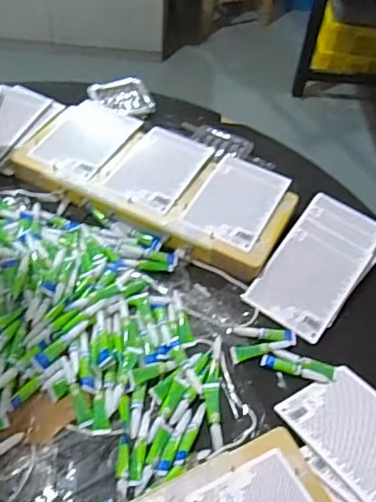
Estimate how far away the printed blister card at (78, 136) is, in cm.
85.8
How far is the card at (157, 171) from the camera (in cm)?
81.9
